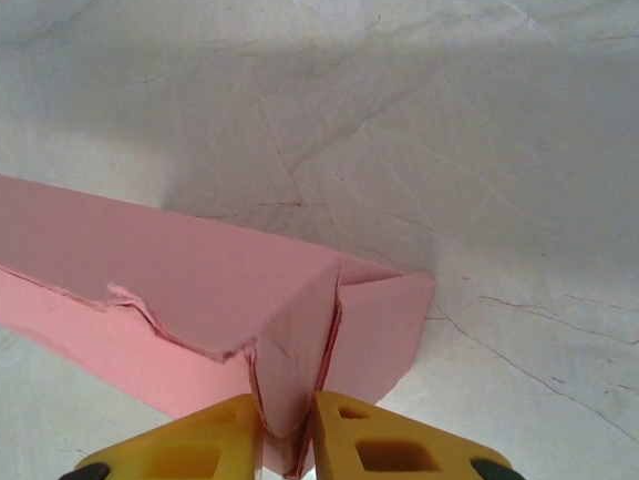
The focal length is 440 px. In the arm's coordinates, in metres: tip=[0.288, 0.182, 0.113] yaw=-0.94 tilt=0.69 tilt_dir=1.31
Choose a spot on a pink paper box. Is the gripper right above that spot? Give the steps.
Pink paper box: pixel (189, 312)
Spot straight below the gripper: (286, 417)
Offset right in the picture ≈ -0.008 m
Offset up in the picture ≈ 0.024 m
Picture right, in the arm's axes = (cos(yaw), sin(yaw)) = (cos(-0.94), sin(-0.94)) = (0.590, -0.808)
Picture up, in the arm's axes = (-sin(yaw), cos(yaw)) = (0.808, 0.590)
Move = offset right · picture right + offset up · picture up = -0.008 · (0.590, -0.808) + 0.024 · (0.808, 0.590) = (0.015, 0.021) m
New position = tip + move = (0.288, 0.182) + (0.015, 0.021) = (0.303, 0.203) m
Distance to move = √(0.015² + 0.021²) = 0.026 m
Lined up (within 0.02 m)? 0.026 ≥ 0.02, so no
